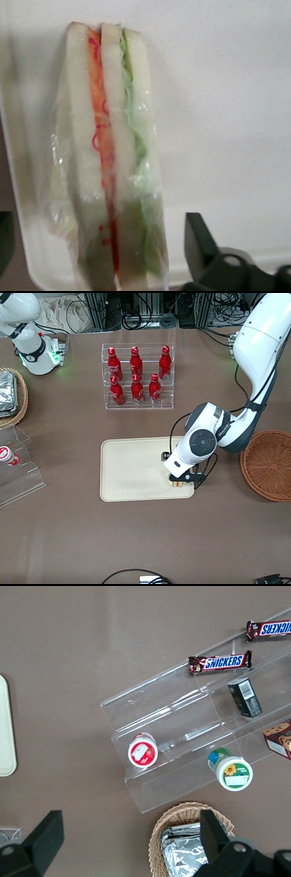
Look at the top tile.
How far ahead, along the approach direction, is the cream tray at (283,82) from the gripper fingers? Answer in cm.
7.7 centimetres
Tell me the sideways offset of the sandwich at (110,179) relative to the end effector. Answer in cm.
0.6 centimetres to the right
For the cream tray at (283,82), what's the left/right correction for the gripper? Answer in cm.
13.0 centimetres to the right
